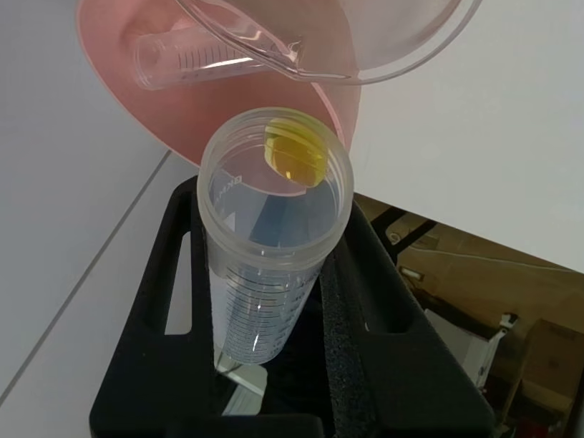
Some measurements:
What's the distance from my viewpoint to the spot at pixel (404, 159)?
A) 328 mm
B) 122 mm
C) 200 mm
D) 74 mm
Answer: A
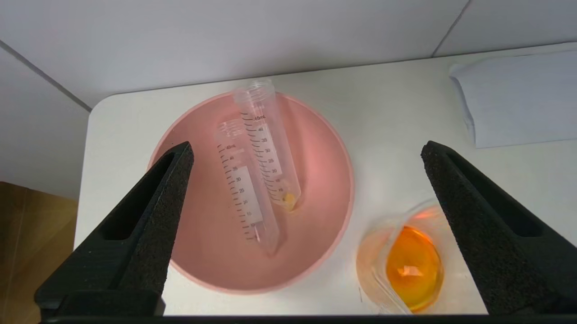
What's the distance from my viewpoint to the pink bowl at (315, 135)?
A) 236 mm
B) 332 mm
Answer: A
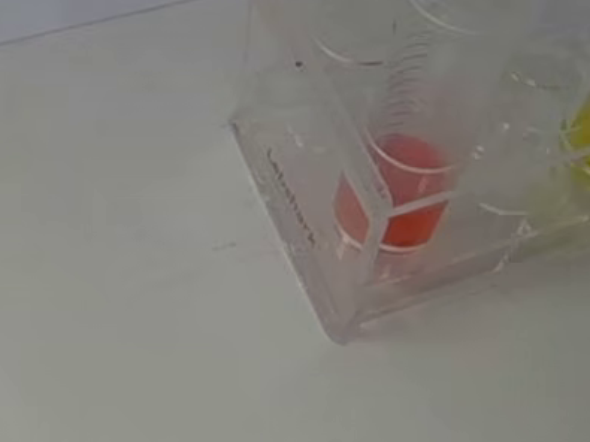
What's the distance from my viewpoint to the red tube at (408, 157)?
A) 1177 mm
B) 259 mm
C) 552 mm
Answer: B
